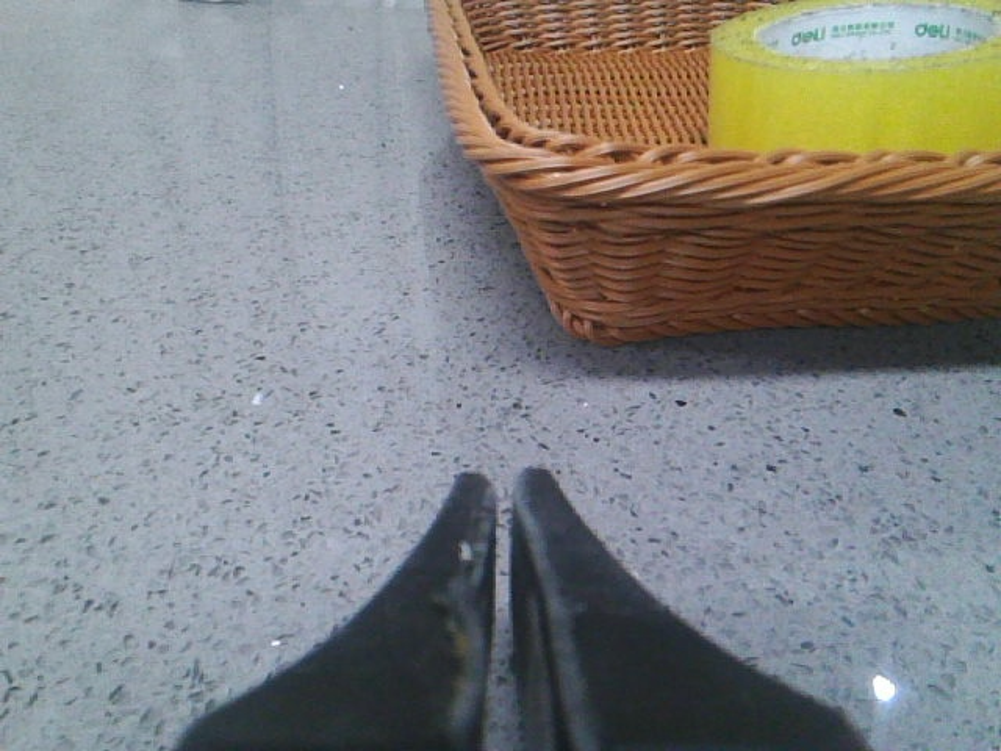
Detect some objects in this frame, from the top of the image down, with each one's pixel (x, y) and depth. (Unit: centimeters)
1. yellow tape roll: [853, 75], 23.9 cm
2. brown wicker basket: [585, 119], 36.4 cm

